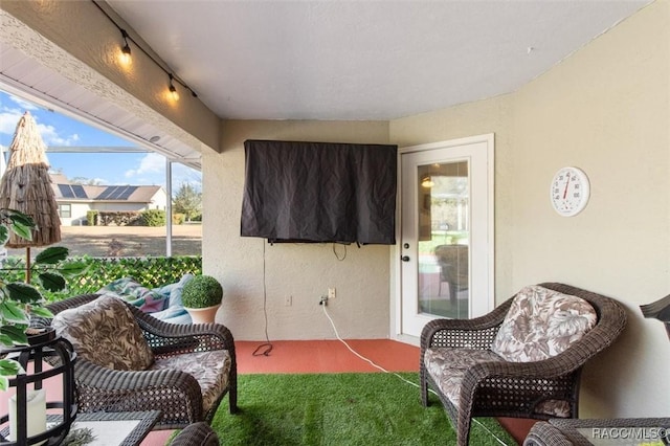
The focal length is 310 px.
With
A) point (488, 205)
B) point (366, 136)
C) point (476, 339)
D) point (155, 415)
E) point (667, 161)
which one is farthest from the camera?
point (366, 136)

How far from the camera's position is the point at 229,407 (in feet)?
7.08

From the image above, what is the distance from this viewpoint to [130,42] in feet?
6.00

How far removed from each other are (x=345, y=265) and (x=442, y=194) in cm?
129

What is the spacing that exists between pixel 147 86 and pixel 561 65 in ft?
9.39

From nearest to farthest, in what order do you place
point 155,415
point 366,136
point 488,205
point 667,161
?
1. point 155,415
2. point 667,161
3. point 488,205
4. point 366,136

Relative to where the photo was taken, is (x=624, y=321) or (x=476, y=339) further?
(x=476, y=339)

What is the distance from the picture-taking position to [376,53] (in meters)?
2.10

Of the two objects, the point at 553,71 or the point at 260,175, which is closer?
the point at 553,71

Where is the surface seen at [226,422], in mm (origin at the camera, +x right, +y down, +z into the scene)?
(-720, 1325, 2053)

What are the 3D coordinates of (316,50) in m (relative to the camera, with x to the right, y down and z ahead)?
(-0.12, -1.14, 2.05)

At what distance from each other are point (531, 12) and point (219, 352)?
108 inches

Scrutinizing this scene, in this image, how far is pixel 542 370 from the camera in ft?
5.08

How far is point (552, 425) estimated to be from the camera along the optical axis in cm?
120

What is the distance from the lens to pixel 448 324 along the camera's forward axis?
2.21m

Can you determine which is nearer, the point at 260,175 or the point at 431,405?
the point at 431,405

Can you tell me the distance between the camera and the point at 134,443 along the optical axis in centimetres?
106

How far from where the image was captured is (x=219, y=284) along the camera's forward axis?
321 cm

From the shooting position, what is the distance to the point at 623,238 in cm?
176

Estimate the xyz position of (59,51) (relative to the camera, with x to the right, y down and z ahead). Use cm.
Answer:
(-123, -76, 138)

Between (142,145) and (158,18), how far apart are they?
103 inches

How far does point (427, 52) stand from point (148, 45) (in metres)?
1.83

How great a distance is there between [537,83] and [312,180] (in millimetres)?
2083
